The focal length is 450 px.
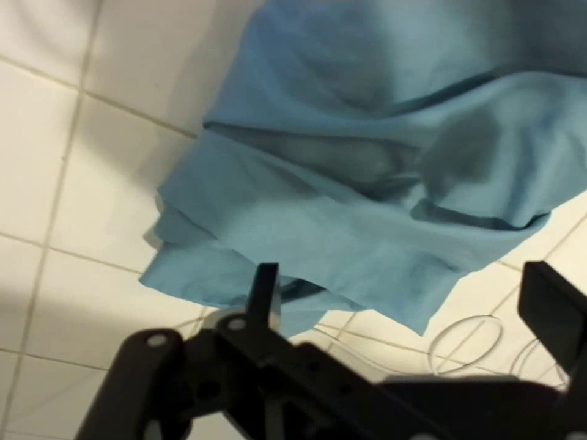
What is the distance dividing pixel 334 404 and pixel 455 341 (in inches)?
13.49

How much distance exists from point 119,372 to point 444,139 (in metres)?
0.221

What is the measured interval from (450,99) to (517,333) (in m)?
0.243

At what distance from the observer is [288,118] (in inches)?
9.46

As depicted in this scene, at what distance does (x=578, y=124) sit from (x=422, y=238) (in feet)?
0.360

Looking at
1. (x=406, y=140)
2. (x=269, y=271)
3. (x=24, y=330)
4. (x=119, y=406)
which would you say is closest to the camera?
(x=119, y=406)

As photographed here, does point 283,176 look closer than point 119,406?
No

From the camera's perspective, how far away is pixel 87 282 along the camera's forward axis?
0.324 meters

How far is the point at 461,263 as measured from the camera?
30.0 centimetres

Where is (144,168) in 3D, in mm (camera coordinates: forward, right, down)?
(276, -89, -31)

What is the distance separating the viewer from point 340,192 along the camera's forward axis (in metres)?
0.262

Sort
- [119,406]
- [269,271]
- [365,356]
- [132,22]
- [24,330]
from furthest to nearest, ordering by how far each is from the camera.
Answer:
[365,356]
[24,330]
[132,22]
[269,271]
[119,406]

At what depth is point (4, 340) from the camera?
1.162 ft

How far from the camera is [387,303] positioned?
1.040 feet

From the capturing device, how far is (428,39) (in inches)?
9.16

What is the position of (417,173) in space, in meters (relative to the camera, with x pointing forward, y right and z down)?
(0.269, 0.076, -0.028)

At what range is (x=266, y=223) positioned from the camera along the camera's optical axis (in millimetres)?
263

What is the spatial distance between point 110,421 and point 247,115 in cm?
18.3

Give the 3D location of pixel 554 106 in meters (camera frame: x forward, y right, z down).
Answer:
(0.248, 0.149, -0.065)

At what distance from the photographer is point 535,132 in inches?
10.07

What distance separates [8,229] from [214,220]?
142mm

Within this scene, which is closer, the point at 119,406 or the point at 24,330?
the point at 119,406

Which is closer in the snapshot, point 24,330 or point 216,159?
point 216,159
